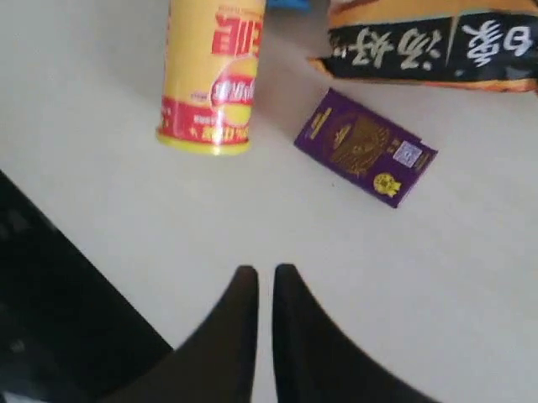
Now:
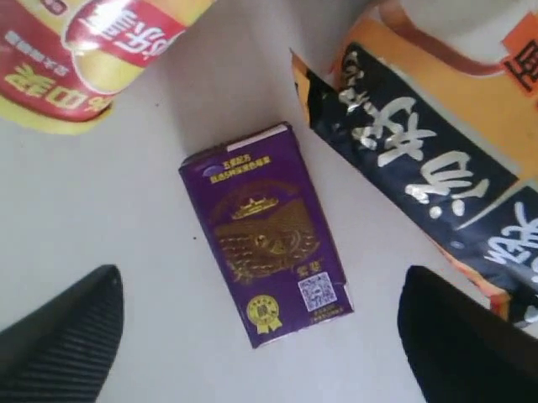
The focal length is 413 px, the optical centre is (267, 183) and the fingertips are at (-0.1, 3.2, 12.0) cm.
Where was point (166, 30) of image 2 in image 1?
[245, 81]
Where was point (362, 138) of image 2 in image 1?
[358, 62]
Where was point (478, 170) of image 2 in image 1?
[427, 30]
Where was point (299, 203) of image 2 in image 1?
[361, 118]
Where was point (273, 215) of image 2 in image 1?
[353, 132]
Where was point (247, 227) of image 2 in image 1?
[345, 147]
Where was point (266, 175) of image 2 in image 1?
[335, 117]
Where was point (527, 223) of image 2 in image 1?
[479, 31]
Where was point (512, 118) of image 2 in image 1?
out of view
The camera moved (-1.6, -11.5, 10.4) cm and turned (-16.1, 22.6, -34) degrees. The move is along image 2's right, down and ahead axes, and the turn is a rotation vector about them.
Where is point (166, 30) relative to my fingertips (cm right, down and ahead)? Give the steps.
Same point in image 1: (245, 81)
Lens distortion: small
With the camera's turn undone = (245, 81) rotated by (16.1, -22.6, 34) degrees = (181, -110)
Shift in y = -110 − 30 = -140 px
Pixels from centre = -110 − 183 = -293 px
Depth = (focal length × move down − pixels from centre × move ahead) / shift = (413 × (-11.5) − (-293) × 10.4) / (-140) = (-4749.5 − (-3047.2)) / (-140) = -1702.3 / (-140) = 12.2 cm
Right of the camera = (x − centre x) × depth / focal length = (166 − 267) × 12.2 / 413 = -3.0 cm
Down from the camera = (y − centre y) × depth / focal length = (30 − 183) × 12.2 / 413 = -4.5 cm
From the fingertips = (right, down, depth) − fingertips = (-3.0, -4.5, 12.2) − (-0.1, 3.2, 12.0) = (-2.9, -7.7, 0.2) cm
Between the fingers? no
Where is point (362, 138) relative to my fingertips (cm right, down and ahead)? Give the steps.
Same point in image 1: (358, 62)
Lens distortion: small
With the camera's turn undone = (358, 62) rotated by (16.1, -22.6, 34) degrees = (294, -33)
Shift in y = -33 − 138 = -171 px
Pixels from centre = -33 − 183 = -216 px
Depth = (focal length × move down − pixels from centre × move ahead) / shift = (413 × (-11.5) − (-216) × 10.4) / (-171) = (-4749.5 − (-2246.4)) / (-171) = -2503.1 / (-171) = 14.6 cm
Right of the camera = (x − centre x) × depth / focal length = (362 − 267) × 14.6 / 413 = 3.4 cm
Down from the camera = (y − centre y) × depth / focal length = (138 − 183) × 14.6 / 413 = -1.6 cm
From the fingertips = (right, down, depth) − fingertips = (3.4, -1.6, 14.6) − (-0.1, 3.2, 12.0) = (3.5, -4.8, 2.6) cm
Between the fingers? no
